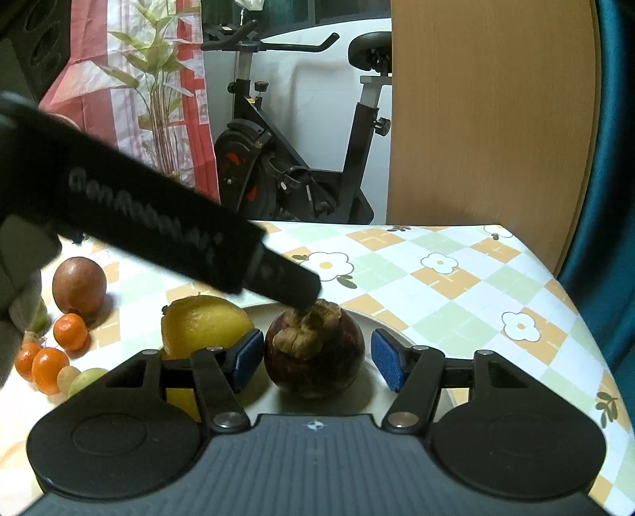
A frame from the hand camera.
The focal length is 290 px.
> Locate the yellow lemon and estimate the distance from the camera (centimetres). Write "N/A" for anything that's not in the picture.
column 204, row 328, 14.6cm
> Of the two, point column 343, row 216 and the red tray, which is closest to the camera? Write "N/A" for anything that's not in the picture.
N/A
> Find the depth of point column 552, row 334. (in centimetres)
18.8cm from the camera.
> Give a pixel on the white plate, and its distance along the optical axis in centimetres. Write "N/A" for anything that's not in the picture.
column 363, row 389, 15.4cm
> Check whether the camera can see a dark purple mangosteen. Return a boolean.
True
